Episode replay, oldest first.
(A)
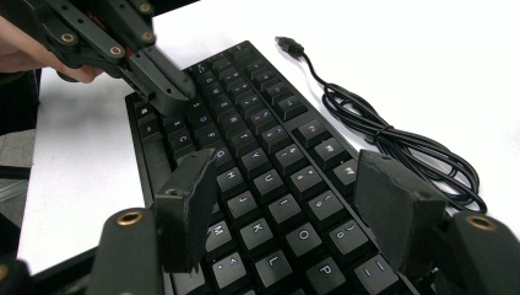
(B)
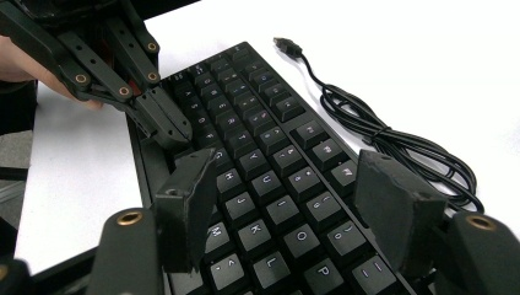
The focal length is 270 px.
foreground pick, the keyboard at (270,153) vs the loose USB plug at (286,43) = the keyboard
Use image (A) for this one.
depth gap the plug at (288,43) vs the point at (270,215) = 12 centimetres
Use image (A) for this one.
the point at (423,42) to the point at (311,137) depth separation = 7 centimetres
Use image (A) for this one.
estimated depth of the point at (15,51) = 18 centimetres
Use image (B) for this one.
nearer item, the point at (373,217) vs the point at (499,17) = the point at (373,217)
